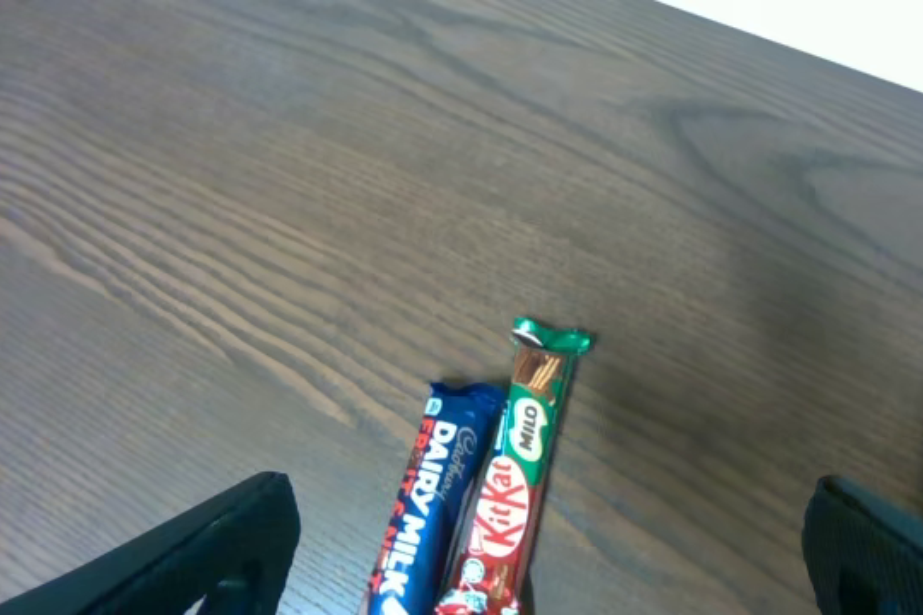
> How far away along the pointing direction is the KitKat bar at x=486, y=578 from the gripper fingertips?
~8.7 centimeters
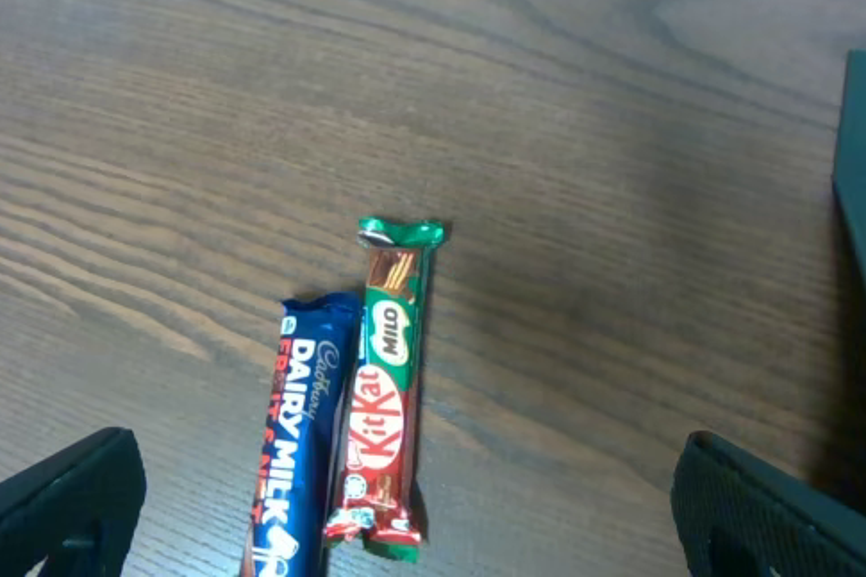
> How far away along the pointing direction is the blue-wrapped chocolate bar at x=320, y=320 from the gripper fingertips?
~14.3 centimeters
